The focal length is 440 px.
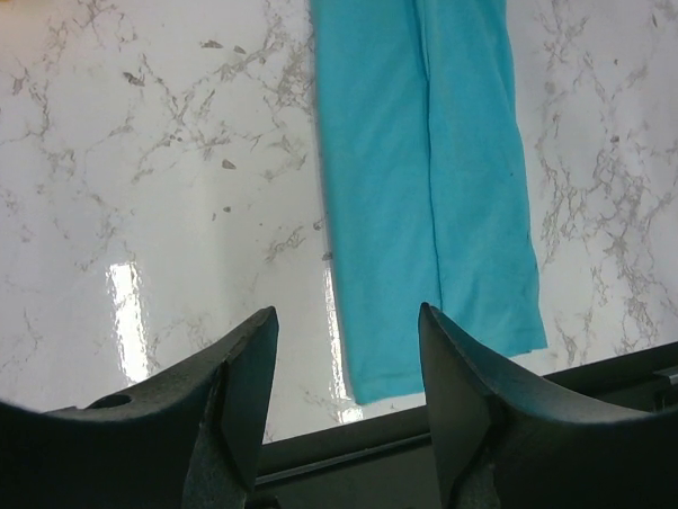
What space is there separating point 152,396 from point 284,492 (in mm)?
312

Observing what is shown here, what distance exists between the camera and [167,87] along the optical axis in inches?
12.83

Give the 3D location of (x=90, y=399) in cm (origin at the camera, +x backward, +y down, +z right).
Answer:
(-30.6, 10.0, -17.2)

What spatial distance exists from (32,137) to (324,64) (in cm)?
21.7

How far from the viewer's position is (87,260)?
30.8 cm

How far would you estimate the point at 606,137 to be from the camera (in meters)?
0.452

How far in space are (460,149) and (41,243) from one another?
33.5cm

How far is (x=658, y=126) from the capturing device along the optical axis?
475mm

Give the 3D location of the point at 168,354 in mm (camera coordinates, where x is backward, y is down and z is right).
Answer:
(-322, 72, -124)

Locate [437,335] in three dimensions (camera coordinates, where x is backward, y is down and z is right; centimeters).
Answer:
(-11.4, 2.1, 2.6)

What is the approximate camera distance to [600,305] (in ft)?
1.460

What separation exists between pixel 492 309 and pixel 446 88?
20.1 cm

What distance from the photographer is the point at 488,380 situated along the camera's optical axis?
8.3 centimetres

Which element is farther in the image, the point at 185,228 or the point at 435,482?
the point at 435,482

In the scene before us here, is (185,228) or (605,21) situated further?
(605,21)

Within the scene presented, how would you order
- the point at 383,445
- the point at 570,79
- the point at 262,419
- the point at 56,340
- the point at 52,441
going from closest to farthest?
the point at 52,441 → the point at 262,419 → the point at 56,340 → the point at 383,445 → the point at 570,79

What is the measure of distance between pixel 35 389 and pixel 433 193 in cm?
33.2

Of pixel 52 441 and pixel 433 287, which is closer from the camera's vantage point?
pixel 52 441

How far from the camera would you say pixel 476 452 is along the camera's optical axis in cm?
7.9

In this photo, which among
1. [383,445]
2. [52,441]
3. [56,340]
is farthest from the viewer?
[383,445]

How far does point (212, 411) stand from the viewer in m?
0.079

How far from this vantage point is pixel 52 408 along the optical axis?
299 mm

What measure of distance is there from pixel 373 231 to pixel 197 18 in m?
0.210
